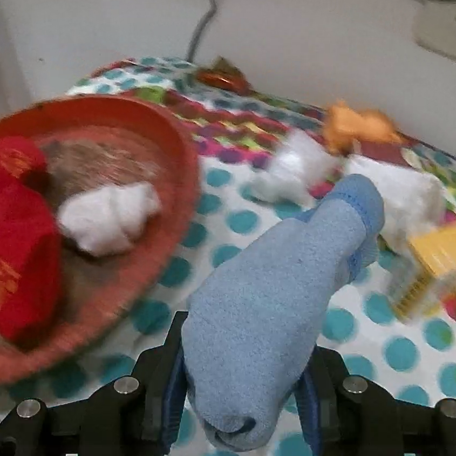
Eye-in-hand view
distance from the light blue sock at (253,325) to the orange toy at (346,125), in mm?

around 258 millimeters

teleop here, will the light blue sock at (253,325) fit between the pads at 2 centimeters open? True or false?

false

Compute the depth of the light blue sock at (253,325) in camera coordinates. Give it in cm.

around 8.2 centimeters

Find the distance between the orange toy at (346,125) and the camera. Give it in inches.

around 11.2 inches

